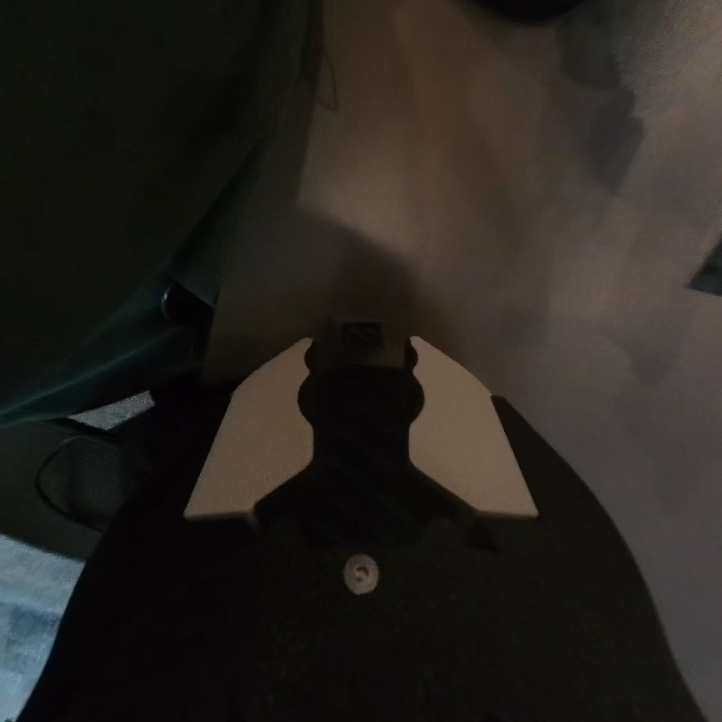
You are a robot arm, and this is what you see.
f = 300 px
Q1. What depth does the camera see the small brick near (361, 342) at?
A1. 16.2 centimeters.

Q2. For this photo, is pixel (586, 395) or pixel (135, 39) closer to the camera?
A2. Pixel (135, 39), by the look of it.

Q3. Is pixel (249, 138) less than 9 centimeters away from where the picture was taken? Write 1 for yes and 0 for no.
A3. 0

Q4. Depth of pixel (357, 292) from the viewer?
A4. The depth is 16.3 centimeters.

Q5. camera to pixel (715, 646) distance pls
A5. 18.2 centimeters or so.

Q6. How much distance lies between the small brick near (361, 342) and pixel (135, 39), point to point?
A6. About 12.9 centimeters.

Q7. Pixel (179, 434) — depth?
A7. It's roughly 14.9 centimeters from the lens.

